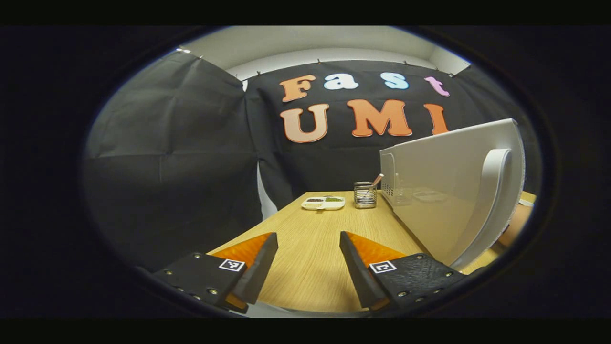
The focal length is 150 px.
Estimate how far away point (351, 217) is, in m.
0.438
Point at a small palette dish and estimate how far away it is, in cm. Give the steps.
Location: (330, 202)
Opposite edges: (302, 203), (344, 202)
Span in pixels = √((344 − 302)² + (203 − 202)²) = 42 px
True span ≈ 16.8 cm
Depth = focal length × true span ÷ span in pixels = 150 × 16.8 ÷ 42 = 60.0 cm
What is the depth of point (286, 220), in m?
0.453
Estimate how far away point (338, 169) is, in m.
0.929
